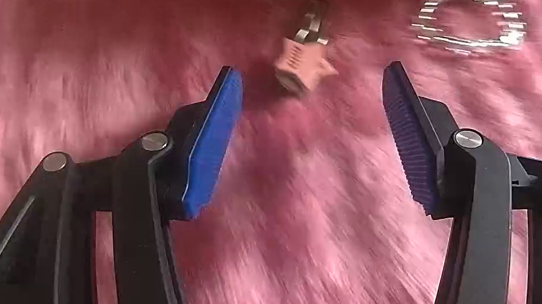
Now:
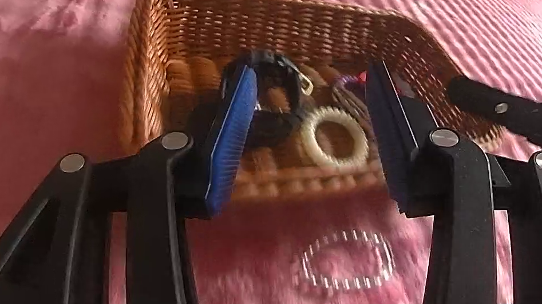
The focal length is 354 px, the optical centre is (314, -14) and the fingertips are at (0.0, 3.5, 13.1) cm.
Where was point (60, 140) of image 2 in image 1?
out of view
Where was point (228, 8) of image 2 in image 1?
out of view
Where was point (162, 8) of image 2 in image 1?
out of view
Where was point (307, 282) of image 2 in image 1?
[432, 45]
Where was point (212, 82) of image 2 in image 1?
out of view
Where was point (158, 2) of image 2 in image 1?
out of view
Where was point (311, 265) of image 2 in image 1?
[432, 25]
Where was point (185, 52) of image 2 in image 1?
out of view
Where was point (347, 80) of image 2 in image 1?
out of view
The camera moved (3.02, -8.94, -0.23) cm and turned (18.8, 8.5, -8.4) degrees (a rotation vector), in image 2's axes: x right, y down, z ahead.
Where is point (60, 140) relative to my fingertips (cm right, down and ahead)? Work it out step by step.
Match in image 1: out of view, so can't triangulate
Depth ≈ 16.8 cm
Right of the camera ≈ -16.4 cm
Down from the camera ≈ 10.0 cm
Offset = (right, down, depth) − fingertips = (-16.4, 10.0, 16.8) − (0.0, 3.5, 13.1) = (-16.4, 6.5, 3.7) cm
Between the fingers? no
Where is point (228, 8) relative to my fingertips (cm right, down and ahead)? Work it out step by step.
Match in image 1: out of view, so can't triangulate
Depth ≈ 29.5 cm
Right of the camera = (x − centre x) × depth / focal length = (228 − 314) × 29.5 / 354 = -7.2 cm
Down from the camera = (y − centre y) × depth / focal length = (8 − (-14)) × 29.5 / 354 = 1.8 cm
Offset = (right, down, depth) − fingertips = (-7.2, 1.8, 29.5) − (0.0, 3.5, 13.1) = (-7.2, -1.7, 16.4) cm
Between the fingers? no
